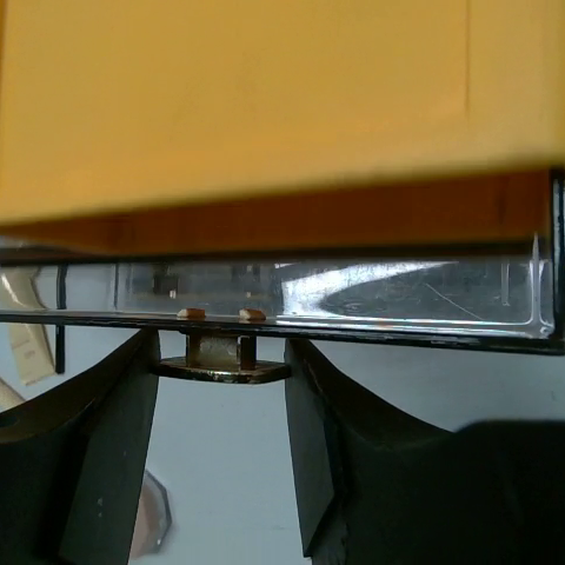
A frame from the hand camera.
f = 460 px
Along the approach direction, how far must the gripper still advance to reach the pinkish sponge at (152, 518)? 0.3 in.
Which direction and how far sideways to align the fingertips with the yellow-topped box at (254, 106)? Right: 0.3 in.
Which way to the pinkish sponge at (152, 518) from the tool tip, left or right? Left.
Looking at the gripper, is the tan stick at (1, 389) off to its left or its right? Left.
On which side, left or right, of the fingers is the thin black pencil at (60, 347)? Left.
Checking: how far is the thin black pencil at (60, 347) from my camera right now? 18.3 in.
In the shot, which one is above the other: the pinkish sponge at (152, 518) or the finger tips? The finger tips.
